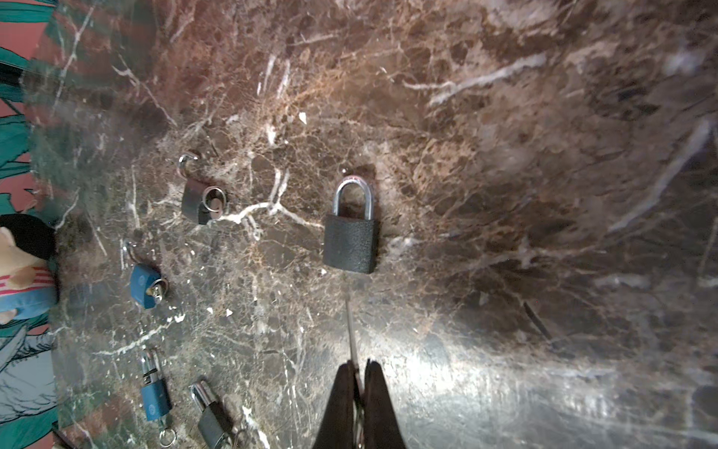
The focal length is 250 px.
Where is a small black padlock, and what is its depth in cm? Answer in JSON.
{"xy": [350, 234], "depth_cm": 13.8}
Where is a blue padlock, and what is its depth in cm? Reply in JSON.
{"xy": [155, 398], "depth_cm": 27.1}
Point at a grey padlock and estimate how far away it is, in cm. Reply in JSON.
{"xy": [215, 426], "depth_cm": 21.9}
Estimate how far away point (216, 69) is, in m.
0.209
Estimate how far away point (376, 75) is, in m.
0.140
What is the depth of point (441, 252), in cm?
12.7
